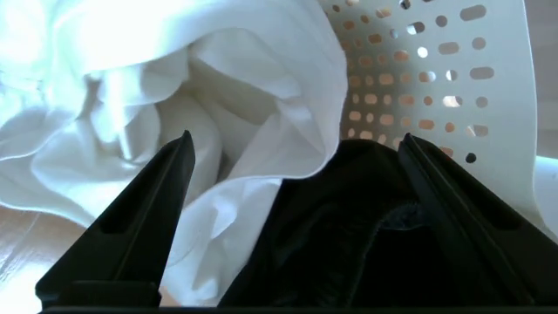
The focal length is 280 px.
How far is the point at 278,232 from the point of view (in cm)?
20.2

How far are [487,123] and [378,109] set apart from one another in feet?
0.525

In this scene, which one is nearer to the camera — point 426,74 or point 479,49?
point 479,49

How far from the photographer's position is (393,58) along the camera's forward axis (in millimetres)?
431

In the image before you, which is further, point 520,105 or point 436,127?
point 436,127

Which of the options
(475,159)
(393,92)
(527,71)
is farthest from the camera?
(393,92)

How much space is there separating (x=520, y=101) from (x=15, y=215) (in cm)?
66.9

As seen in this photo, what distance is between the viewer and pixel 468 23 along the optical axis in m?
0.329

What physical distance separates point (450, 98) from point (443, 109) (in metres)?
0.017

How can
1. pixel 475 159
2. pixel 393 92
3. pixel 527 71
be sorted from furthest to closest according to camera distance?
pixel 393 92 > pixel 475 159 > pixel 527 71

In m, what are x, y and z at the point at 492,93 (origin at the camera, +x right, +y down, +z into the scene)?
(0.260, -0.076, 0.342)

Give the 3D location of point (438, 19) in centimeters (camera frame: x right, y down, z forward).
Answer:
(19.9, -17.0, 35.1)

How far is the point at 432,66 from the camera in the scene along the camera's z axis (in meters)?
0.387

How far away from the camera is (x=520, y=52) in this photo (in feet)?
1.010

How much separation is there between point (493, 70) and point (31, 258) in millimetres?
672

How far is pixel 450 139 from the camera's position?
384 millimetres

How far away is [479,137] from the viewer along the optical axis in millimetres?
358

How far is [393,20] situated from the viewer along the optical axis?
0.396m

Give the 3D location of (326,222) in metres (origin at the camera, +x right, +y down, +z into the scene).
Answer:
(0.035, 0.047, 0.203)

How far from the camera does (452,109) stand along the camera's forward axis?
0.381 metres

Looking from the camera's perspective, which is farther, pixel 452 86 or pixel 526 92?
pixel 452 86

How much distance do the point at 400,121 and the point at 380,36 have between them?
0.438ft

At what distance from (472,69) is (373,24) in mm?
151
